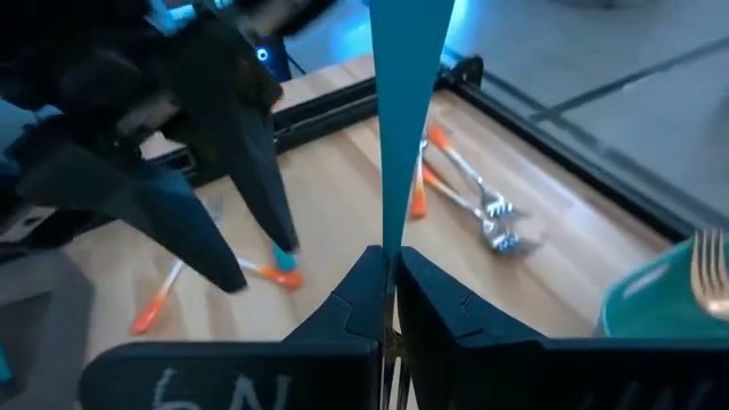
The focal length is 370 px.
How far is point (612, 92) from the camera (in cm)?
200.0
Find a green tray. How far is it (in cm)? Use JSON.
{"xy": [652, 309], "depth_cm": 31.0}
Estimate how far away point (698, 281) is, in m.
0.27
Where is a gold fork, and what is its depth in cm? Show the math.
Pixel: (710, 280)
Edges: (709, 230), (709, 313)
Span in the image = 313 - 230 = 83 px
True span ≈ 6.0 cm
Distance = focal length · true span / span in the image = 370 · 6.0 / 83 = 26.7 cm
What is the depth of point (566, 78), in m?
2.14
